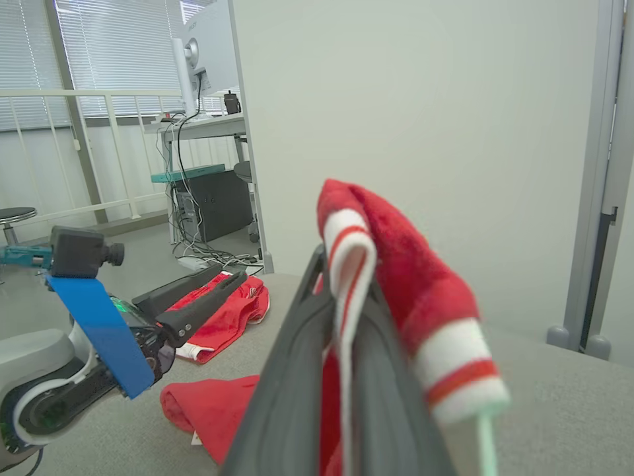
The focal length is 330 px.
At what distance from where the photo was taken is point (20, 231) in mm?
2351

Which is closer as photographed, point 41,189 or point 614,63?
point 614,63

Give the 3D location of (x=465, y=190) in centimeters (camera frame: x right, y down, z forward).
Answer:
(32.5, -10.6, 68.4)

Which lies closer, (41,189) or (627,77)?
(627,77)

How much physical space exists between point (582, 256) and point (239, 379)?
0.63m

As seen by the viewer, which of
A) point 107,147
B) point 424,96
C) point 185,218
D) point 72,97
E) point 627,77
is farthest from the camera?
point 107,147

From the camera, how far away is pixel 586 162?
52.3 centimetres

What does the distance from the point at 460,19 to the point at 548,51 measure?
0.598 feet

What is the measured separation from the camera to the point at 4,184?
228.2 centimetres

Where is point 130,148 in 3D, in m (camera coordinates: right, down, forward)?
(-1.537, -0.741, 2.752)

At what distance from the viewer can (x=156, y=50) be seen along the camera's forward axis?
8.968 feet

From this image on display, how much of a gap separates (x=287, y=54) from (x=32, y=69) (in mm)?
2396

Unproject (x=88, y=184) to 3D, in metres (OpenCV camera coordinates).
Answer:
(-1.775, -0.415, 2.603)

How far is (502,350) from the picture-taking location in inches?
15.89

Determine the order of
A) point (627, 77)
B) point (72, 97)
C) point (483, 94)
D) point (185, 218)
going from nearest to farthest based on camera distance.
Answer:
1. point (627, 77)
2. point (483, 94)
3. point (185, 218)
4. point (72, 97)

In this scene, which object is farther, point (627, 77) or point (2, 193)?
point (2, 193)

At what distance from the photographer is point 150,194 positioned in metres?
2.91

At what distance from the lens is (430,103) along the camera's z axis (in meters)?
0.69

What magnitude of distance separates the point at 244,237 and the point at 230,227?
0.17 metres

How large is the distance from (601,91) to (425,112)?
0.32 m

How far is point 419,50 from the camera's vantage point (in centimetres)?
67.2

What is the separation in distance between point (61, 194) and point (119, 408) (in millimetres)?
2756

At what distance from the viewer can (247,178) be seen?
2.05 meters
